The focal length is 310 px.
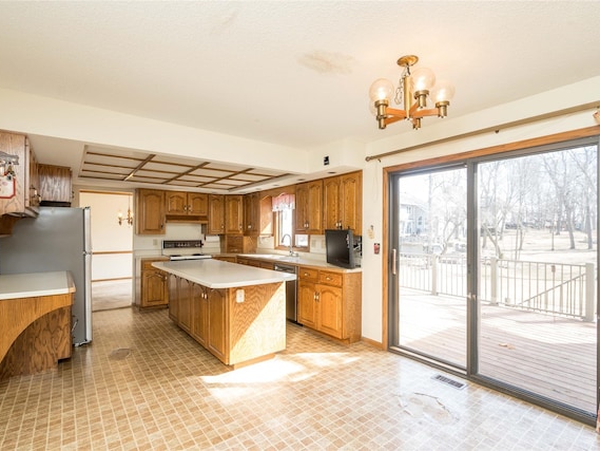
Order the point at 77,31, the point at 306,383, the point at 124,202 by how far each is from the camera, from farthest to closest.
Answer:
the point at 124,202, the point at 306,383, the point at 77,31

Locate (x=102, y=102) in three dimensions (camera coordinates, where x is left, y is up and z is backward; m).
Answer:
(1.62, 1.01, -2.67)

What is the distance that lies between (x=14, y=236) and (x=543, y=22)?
486 cm

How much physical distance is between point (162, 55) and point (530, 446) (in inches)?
130

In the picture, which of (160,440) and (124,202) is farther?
(124,202)

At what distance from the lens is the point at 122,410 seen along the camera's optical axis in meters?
2.41

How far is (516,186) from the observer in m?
2.85

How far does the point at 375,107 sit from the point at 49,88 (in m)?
2.41

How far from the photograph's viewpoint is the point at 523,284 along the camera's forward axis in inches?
169

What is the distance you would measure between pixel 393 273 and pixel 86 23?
130 inches

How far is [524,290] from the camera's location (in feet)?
14.2

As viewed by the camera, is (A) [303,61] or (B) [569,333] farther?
(B) [569,333]

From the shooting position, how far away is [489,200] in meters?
2.91

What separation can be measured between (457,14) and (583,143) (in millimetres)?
1534

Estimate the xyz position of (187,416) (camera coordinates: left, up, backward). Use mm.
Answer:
(815, -1388, -2323)

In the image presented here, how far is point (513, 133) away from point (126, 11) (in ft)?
9.14

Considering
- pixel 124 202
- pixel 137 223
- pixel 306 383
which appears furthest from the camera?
pixel 124 202

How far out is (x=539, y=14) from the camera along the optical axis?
1.46m

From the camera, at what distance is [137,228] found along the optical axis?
18.8ft

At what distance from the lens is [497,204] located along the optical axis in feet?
9.61

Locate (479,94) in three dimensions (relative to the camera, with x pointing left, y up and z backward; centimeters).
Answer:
(-139, 101, -238)

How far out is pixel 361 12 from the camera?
4.81 ft
